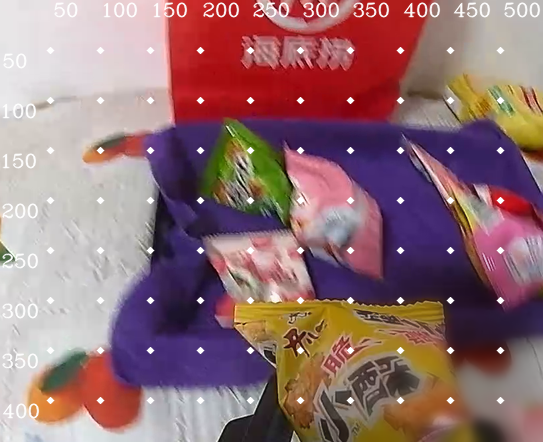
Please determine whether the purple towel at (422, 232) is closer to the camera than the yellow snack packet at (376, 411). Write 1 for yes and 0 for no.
0
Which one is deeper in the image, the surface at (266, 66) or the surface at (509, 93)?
surface at (509, 93)
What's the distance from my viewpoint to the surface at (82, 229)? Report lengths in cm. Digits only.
30.6
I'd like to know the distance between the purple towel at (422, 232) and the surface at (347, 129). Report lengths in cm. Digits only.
11.4
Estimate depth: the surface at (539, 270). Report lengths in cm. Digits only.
22.6
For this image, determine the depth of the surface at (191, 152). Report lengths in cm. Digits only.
34.1
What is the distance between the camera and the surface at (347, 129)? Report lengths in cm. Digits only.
35.7
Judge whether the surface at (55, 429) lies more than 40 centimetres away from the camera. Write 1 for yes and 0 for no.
0
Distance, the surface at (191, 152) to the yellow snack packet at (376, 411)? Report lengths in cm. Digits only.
29.8
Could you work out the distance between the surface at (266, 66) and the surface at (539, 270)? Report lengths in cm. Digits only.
27.6
